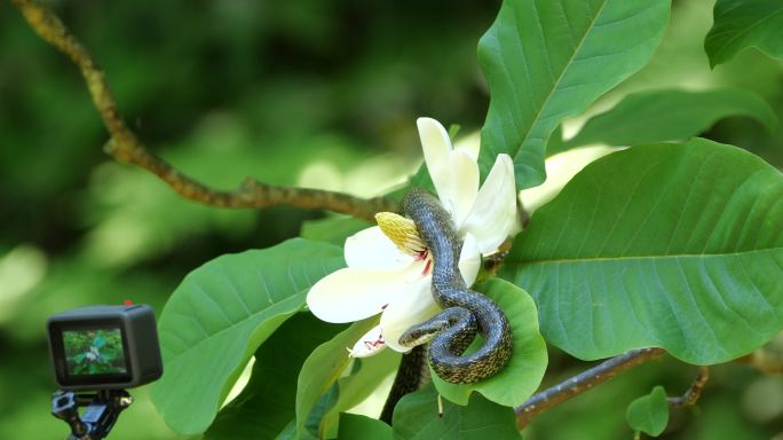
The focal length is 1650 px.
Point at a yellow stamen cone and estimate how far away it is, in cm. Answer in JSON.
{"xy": [401, 233], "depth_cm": 113.5}
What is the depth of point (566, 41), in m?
1.16
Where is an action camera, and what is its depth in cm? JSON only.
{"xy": [104, 347], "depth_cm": 113.0}
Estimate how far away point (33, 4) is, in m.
1.42
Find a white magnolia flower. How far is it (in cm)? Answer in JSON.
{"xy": [412, 269], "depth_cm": 114.2}
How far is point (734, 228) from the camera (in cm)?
107.6
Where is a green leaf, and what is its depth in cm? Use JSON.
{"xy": [671, 116], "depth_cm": 159.1}
